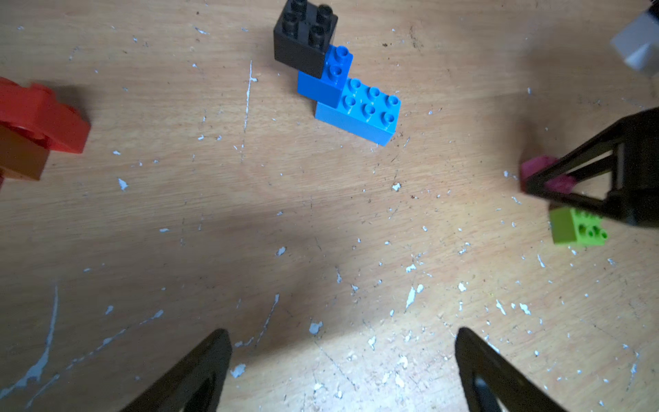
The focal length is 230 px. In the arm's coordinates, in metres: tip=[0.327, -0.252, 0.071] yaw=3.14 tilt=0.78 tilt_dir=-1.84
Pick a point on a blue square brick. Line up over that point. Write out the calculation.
Blue square brick: pixel (323, 89)
Going straight down, the gripper lands at: (313, 316)
Gap right in the picture ≈ -0.001 m
Gap up in the picture ≈ 0.139 m
Picture right, in the arm's axes = (cos(yaw), sin(yaw)) = (cos(3.14), sin(3.14)) = (-1.000, 0.002)
Picture up, in the arm's axes = (-sin(yaw), cos(yaw)) = (-0.002, -1.000)
Move = gap right × picture right + gap up × picture up = -0.001 × (-1.000, 0.002) + 0.139 × (-0.002, -1.000) = (0.001, -0.139) m
New position = tip + move = (0.327, -0.252) + (0.001, -0.139) = (0.328, -0.391) m
Length of the move = √(0.001² + (-0.139)²) = 0.139 m
Lined up before moving (within 0.02 m)? 0.139 ≥ 0.02, so no
